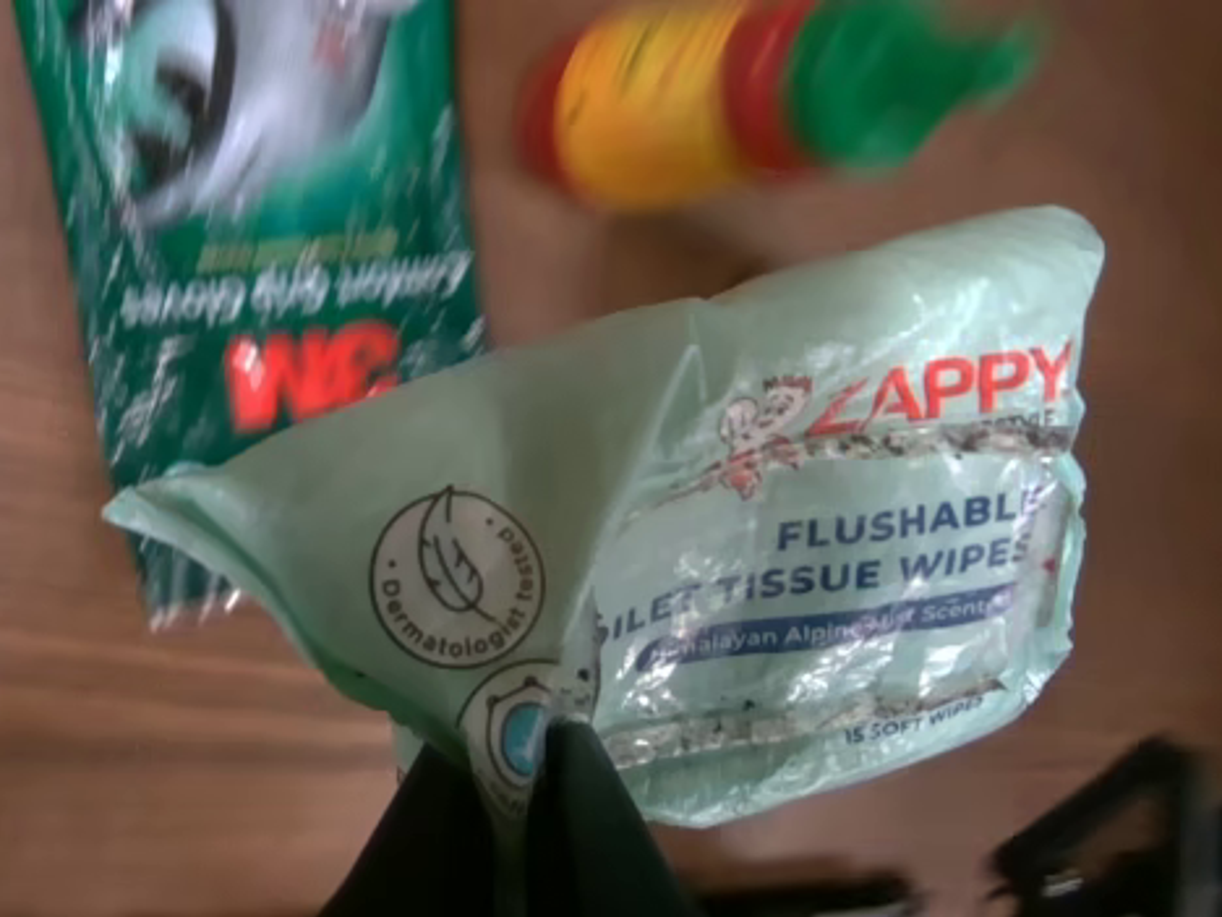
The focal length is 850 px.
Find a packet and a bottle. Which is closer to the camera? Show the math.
Packet: pixel (246, 116), depth ≈ 27.3 cm
Bottle: pixel (706, 95), depth ≈ 21.6 cm
Comparison: 21.6 < 27.3
Closer: bottle
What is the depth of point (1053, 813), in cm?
30.7
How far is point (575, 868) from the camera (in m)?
0.064
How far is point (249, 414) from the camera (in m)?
0.298
